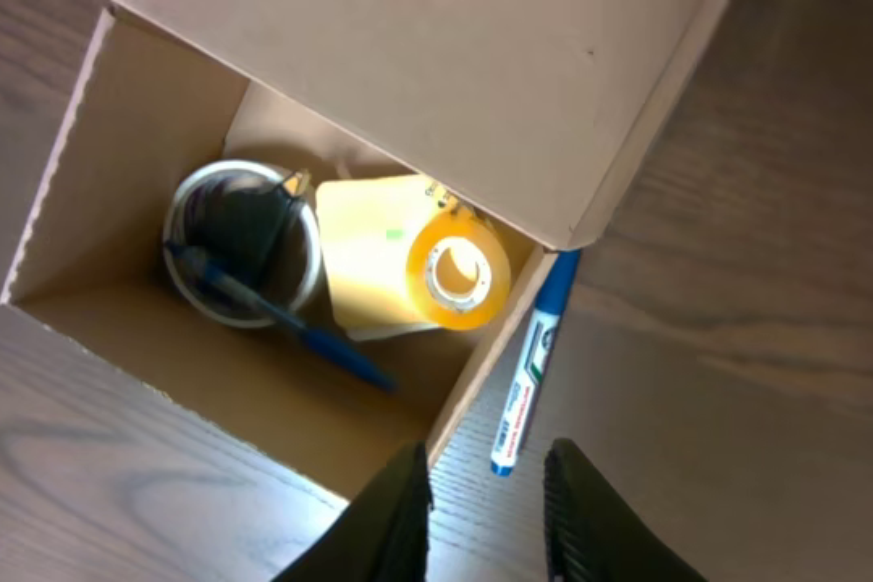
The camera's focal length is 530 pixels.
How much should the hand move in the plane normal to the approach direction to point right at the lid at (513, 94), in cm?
1.0 cm right, then 5.6 cm up
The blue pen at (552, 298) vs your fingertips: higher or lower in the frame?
Higher
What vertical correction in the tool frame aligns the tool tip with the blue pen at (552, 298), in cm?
5.0 cm down
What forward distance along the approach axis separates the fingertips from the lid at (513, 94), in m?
About 0.133 m
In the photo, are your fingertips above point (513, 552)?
Yes
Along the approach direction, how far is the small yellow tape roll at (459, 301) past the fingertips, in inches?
About 6.5 in
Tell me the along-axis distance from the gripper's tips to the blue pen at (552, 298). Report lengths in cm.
About 18.1 cm
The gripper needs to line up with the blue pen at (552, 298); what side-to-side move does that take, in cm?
3.4 cm right
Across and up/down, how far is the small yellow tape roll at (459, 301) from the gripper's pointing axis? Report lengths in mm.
14 mm left, then 44 mm down
